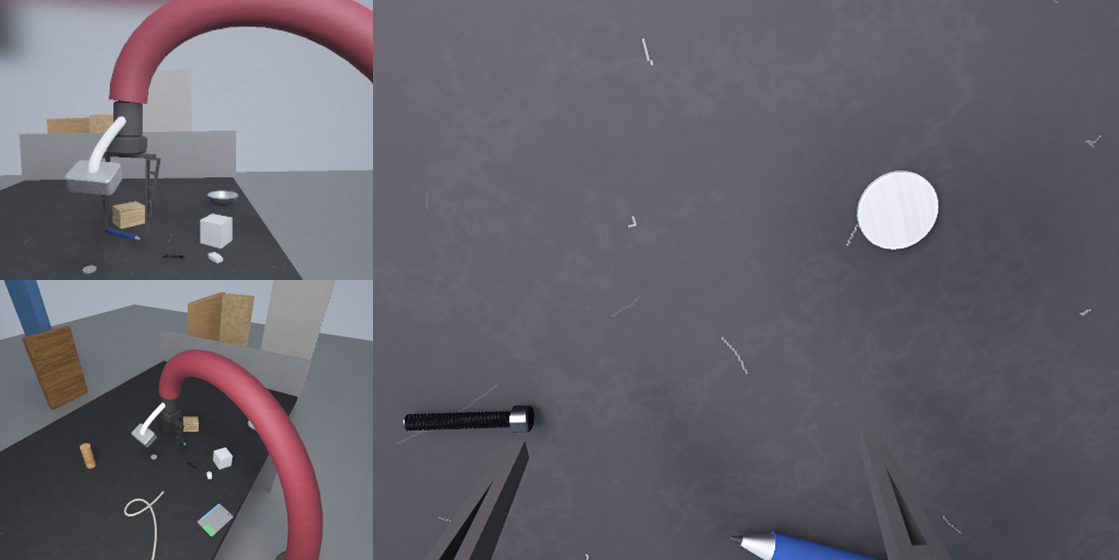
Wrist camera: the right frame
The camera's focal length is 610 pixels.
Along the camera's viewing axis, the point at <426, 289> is 16.3 centimeters out.
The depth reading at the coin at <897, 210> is 15.9 centimeters.
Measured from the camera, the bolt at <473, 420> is 17.6 centimeters away.
